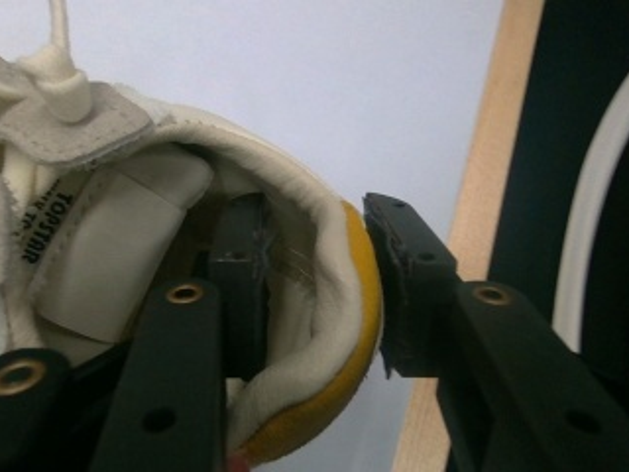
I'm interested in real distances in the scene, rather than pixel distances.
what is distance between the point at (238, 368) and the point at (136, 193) 44 millimeters
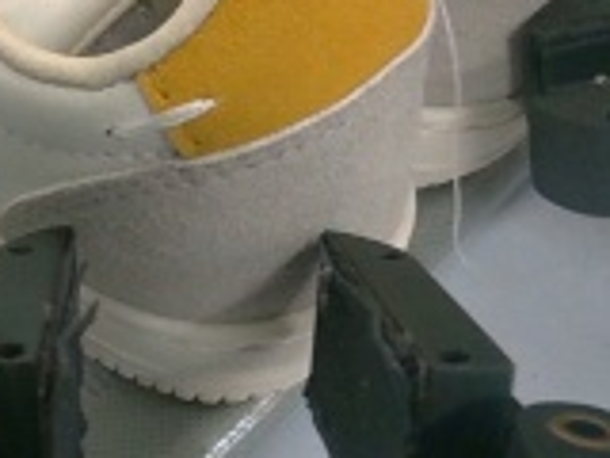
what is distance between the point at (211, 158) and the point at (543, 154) 62 millimeters
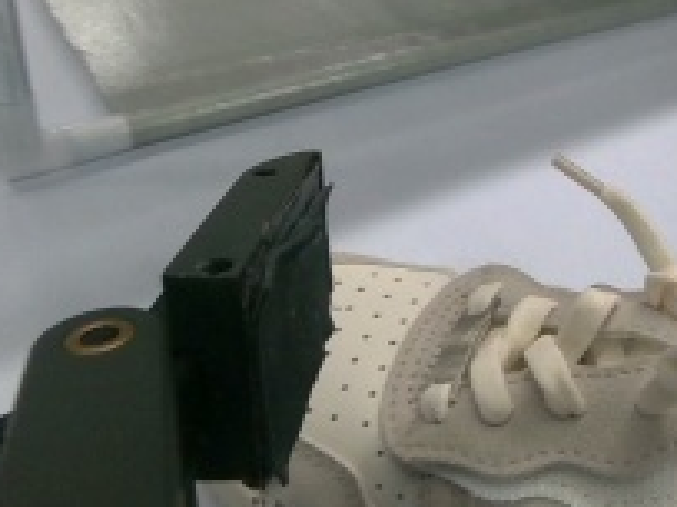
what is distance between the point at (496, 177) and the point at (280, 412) 185 millimeters
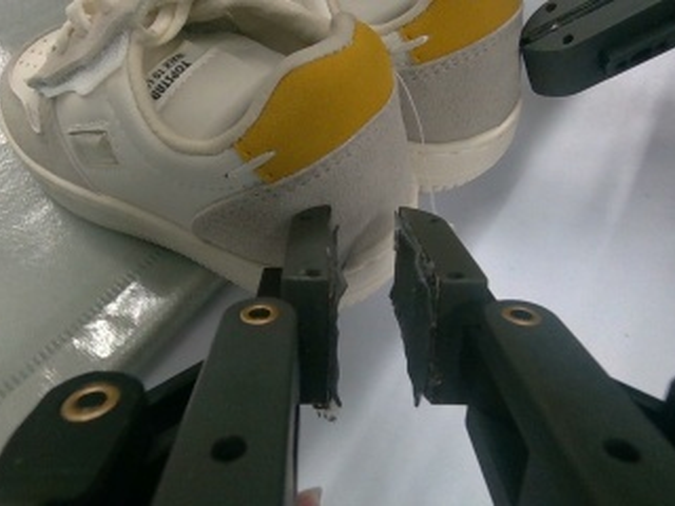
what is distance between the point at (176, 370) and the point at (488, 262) 113 millimeters
